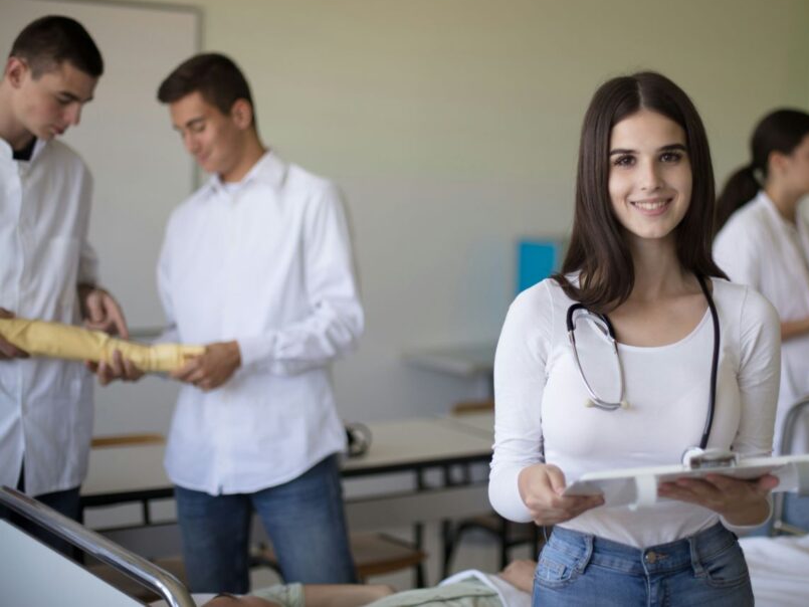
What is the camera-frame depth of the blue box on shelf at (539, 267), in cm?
599.0
